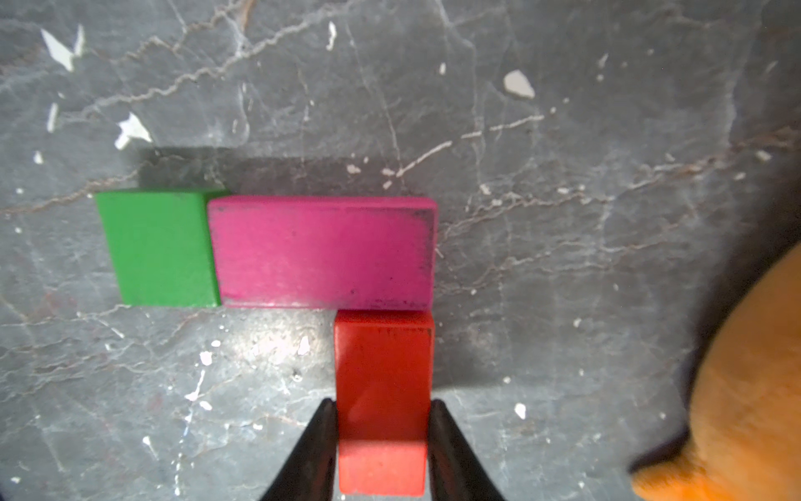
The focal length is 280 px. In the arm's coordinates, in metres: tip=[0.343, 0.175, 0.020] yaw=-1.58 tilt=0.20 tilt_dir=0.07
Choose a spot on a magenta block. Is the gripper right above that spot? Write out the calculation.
Magenta block: pixel (323, 251)
Spot straight below the gripper: (389, 411)
Offset right in the image: about -0.018 m
Offset up in the image: about 0.053 m
Image right, in the arm's axes = (cos(yaw), sin(yaw)) = (cos(-1.58), sin(-1.58)) = (-0.009, -1.000)
Image up, in the arm's axes = (-sin(yaw), cos(yaw)) = (1.000, -0.009)
Move = offset right * image right + offset up * image up = -0.018 * (-0.009, -1.000) + 0.053 * (1.000, -0.009) = (0.053, 0.018) m
Target = tip + move = (0.343, 0.175) + (0.053, 0.018) = (0.396, 0.193) m
Length of the move = sqrt(0.053^2 + 0.018^2) = 0.056 m
Lined up (within 0.02 m)? 0.056 >= 0.02, so no
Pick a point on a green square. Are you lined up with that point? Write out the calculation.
Green square: pixel (158, 247)
Spot straight below the gripper: (389, 411)
Offset right in the image: about -0.062 m
Offset up in the image: about 0.053 m
Image right, in the arm's axes = (cos(yaw), sin(yaw)) = (cos(-1.58), sin(-1.58)) = (-0.009, -1.000)
Image up, in the arm's axes = (-sin(yaw), cos(yaw)) = (1.000, -0.009)
Move = offset right * image right + offset up * image up = -0.062 * (-0.009, -1.000) + 0.053 * (1.000, -0.009) = (0.054, 0.062) m
Target = tip + move = (0.343, 0.175) + (0.054, 0.062) = (0.397, 0.237) m
Length of the move = sqrt(0.054^2 + 0.062^2) = 0.082 m
Lined up (within 0.02 m)? 0.082 >= 0.02, so no
